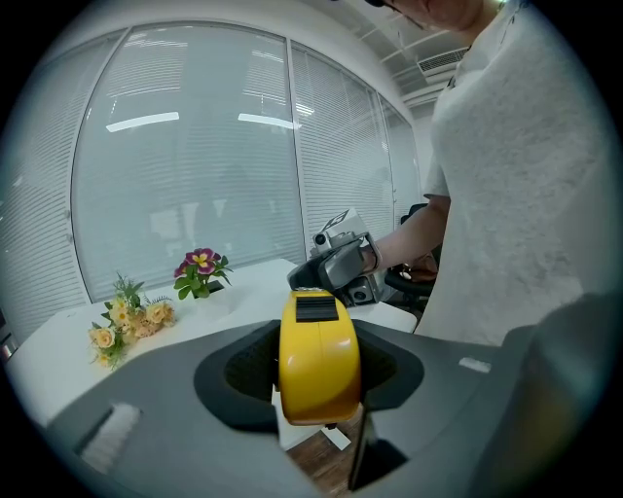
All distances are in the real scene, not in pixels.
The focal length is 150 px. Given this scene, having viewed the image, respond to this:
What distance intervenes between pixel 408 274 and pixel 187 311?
1.240 meters

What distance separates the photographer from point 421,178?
1778mm

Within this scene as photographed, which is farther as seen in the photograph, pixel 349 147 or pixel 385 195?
pixel 385 195

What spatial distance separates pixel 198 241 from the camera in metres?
0.497

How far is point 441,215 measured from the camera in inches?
9.58

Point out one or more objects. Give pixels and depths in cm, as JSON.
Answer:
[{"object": "yellow case", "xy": [318, 355], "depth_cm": 6.9}]

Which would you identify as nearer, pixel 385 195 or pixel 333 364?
pixel 333 364

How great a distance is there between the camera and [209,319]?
0.252 meters

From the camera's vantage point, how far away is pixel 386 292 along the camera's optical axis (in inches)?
56.49

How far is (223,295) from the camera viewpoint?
27.1 centimetres

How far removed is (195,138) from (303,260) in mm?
762

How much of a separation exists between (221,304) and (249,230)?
16.17 inches

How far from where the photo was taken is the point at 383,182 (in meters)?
1.187

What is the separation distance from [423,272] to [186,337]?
4.166 feet

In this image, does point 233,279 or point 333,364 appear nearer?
point 333,364

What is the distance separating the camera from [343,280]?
0.421 ft

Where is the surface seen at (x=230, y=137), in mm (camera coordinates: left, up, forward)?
(352, 479, 495)

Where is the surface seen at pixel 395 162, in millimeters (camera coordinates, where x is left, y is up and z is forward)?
(-893, 917, 1315)
